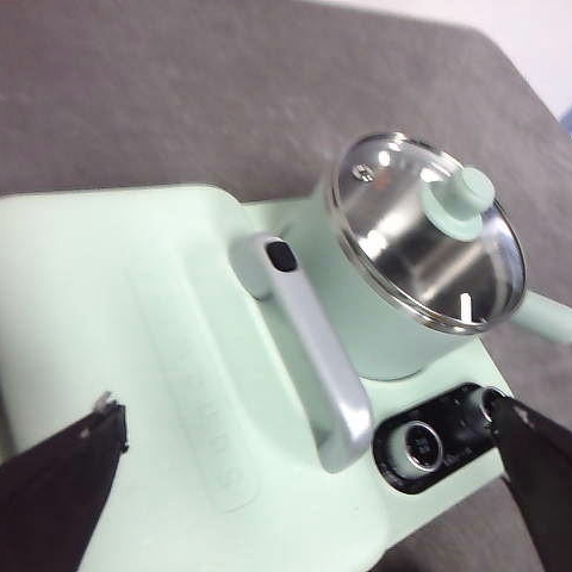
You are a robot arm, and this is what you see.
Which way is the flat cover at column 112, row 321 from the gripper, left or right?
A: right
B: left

B

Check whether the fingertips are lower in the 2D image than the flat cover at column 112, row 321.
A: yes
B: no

A

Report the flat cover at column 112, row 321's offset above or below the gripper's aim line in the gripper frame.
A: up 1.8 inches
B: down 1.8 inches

B

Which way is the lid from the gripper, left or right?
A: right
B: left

A

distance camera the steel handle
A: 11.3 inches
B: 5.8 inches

A

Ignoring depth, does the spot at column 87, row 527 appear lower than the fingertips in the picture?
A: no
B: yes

B

